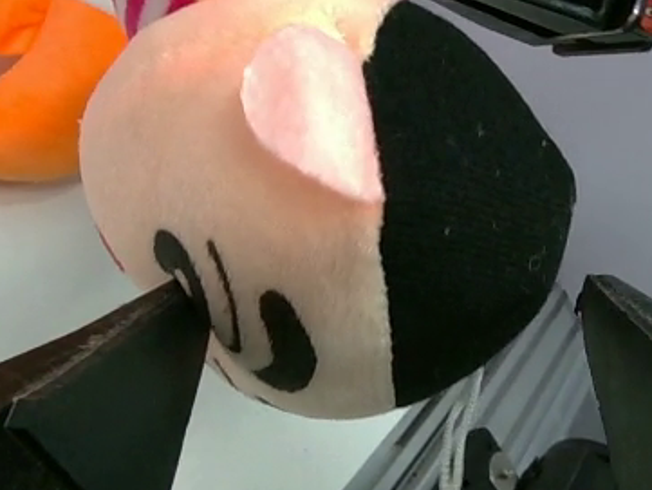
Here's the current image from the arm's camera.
### If I'm looking through this camera, how far away is point (441, 216), in inches? Tell me briefly.
Roughly 4.6 inches.

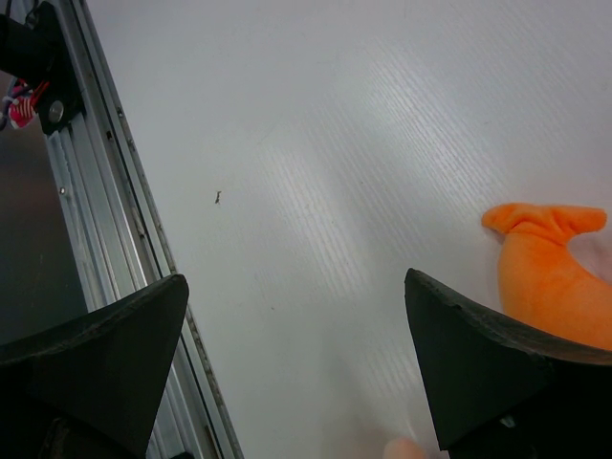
### If I'm looking through this camera, how far away is point (289, 228), in inches? Tell me briefly.
Roughly 12.2 inches.

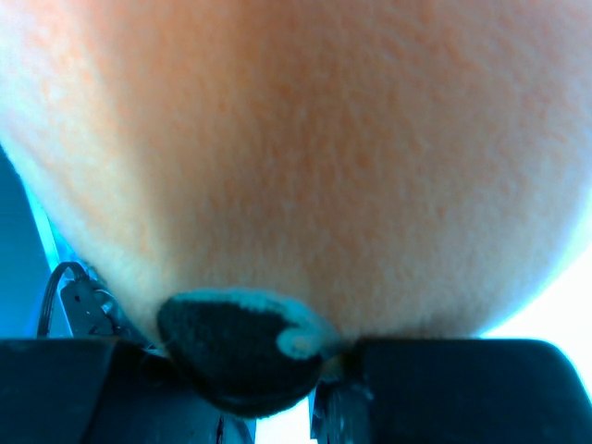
### If I'm looking through this camera, how far away is point (4, 259), in inches? Tell me briefly.
Roughly 10.8 inches.

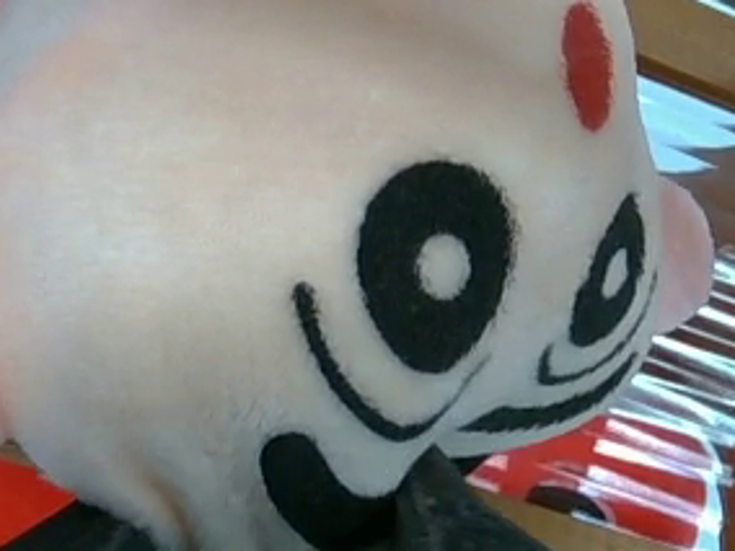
### If I'm looking through this camera, how far away is point (601, 179), in inches? Tell me briefly.
Roughly 4.7 inches.

